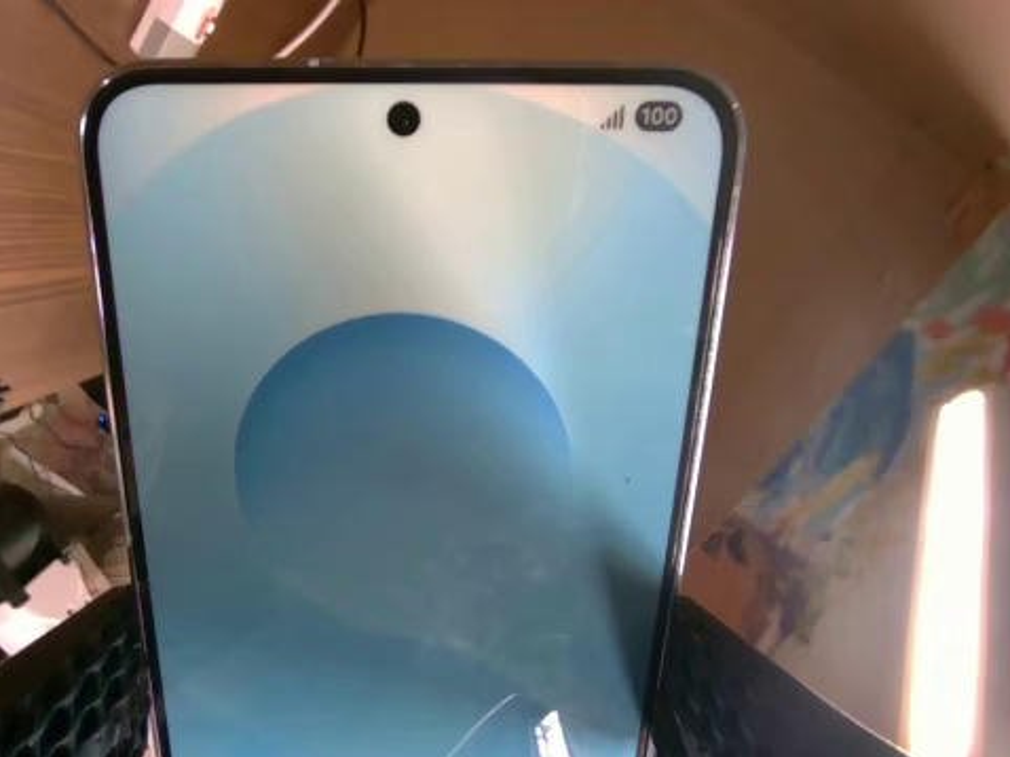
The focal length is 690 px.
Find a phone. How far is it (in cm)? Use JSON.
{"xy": [410, 244], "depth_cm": 7.5}
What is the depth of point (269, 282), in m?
0.077
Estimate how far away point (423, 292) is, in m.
0.077
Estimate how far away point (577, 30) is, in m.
0.822
